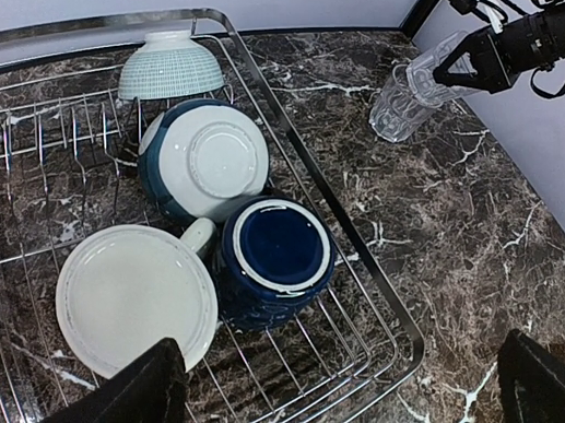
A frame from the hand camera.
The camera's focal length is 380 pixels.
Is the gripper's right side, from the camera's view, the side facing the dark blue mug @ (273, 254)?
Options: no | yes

no

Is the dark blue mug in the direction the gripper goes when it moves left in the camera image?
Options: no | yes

yes

